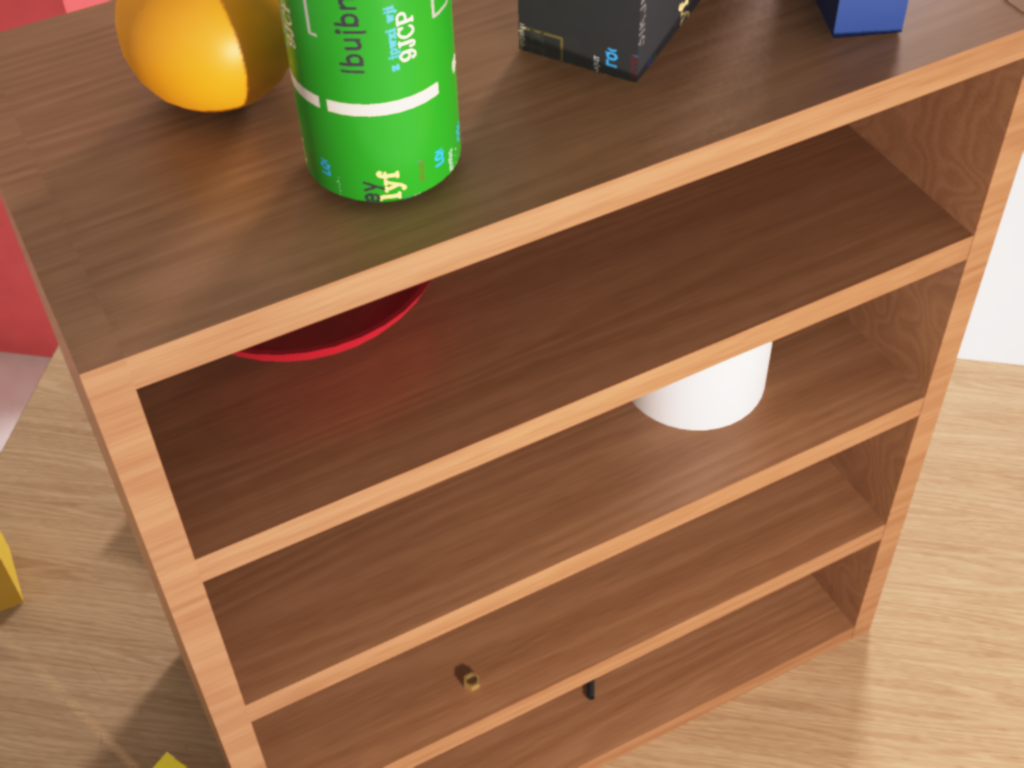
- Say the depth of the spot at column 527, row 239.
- 577 millimetres
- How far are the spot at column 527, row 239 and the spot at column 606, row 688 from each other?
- 527 millimetres
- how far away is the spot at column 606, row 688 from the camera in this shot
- 1014 millimetres
